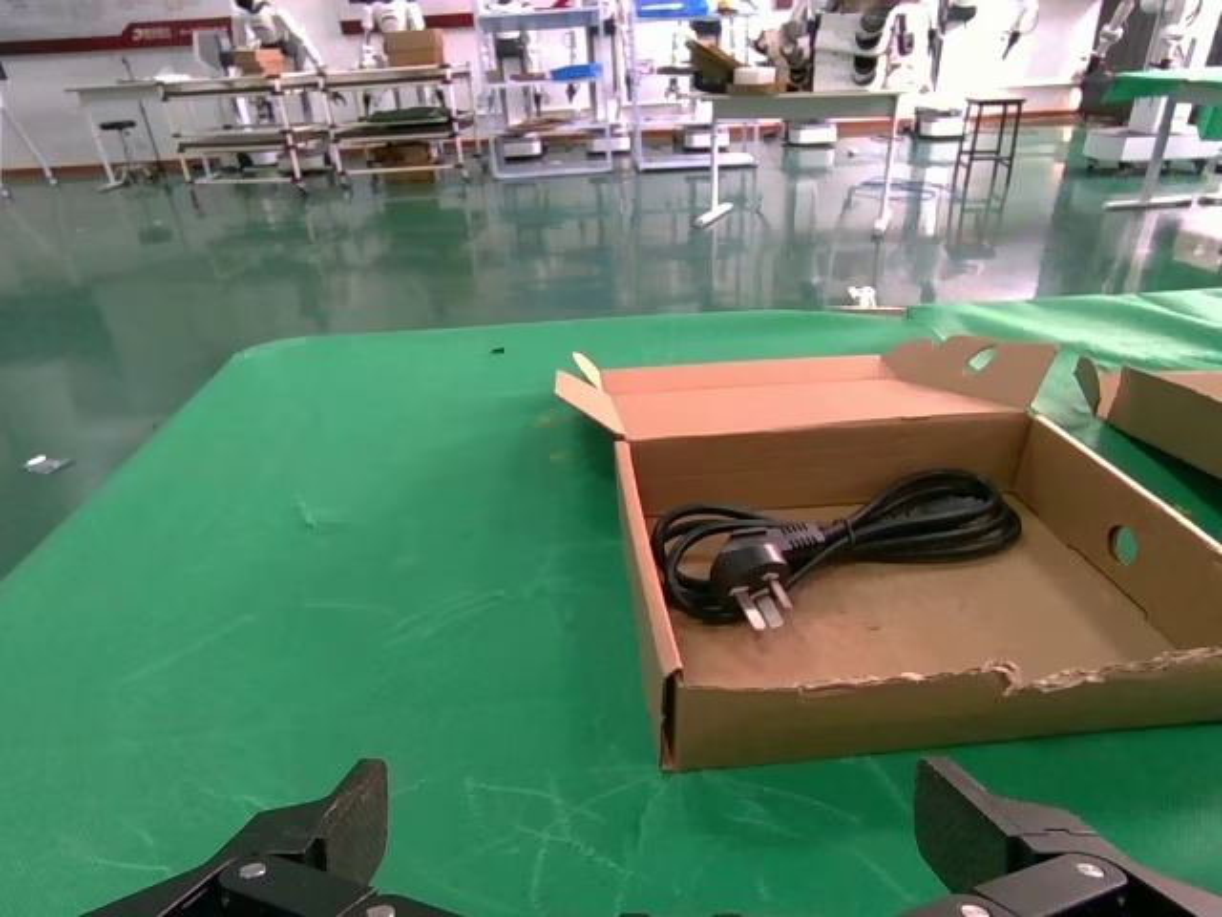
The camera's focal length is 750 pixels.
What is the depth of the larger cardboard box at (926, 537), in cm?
34.0
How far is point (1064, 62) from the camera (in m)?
4.693
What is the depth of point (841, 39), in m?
2.638
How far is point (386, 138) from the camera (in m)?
4.632
